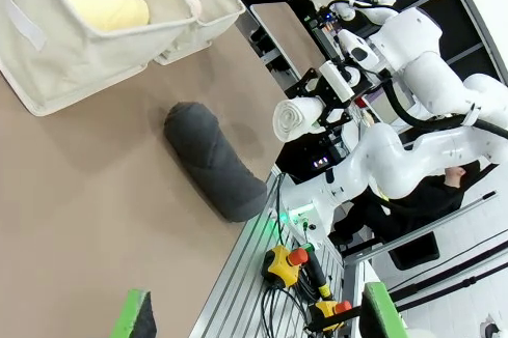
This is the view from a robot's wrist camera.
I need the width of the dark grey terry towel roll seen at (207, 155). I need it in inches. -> 2.9
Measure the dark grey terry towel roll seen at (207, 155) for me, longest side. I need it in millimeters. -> 208
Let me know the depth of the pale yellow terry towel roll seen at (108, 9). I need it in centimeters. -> 46.5
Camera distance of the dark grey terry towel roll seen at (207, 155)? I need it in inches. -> 21.7
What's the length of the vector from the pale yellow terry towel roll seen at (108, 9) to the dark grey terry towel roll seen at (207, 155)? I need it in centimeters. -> 26.1
